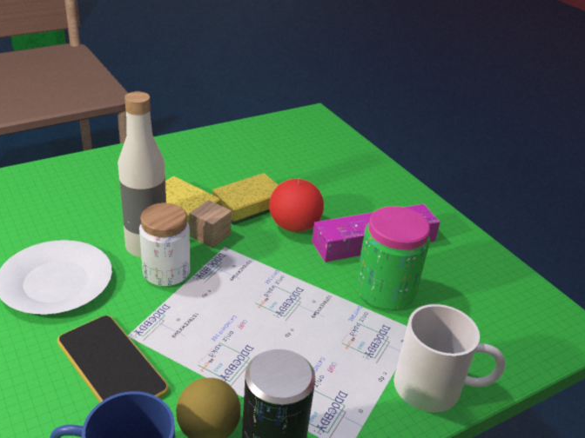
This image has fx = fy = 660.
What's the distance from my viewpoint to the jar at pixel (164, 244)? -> The camera sees the jar at pixel (164, 244) at a depth of 32.6 inches.
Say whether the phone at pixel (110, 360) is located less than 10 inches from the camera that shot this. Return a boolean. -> false
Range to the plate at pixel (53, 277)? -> In camera coordinates, the plate at pixel (53, 277) has a depth of 34.2 inches.
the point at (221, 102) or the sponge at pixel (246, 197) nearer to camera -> Comparing how far the point at (221, 102) and the sponge at pixel (246, 197) are from the camera, the nearer is the sponge at pixel (246, 197).
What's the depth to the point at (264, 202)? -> The distance between the lens and the point at (264, 202) is 39.8 inches.
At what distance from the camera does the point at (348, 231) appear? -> Measured from the camera, the point at (348, 231) is 37.1 inches away.
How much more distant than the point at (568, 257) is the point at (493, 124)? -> The point at (493, 124) is farther from the camera than the point at (568, 257) by 26.9 inches.
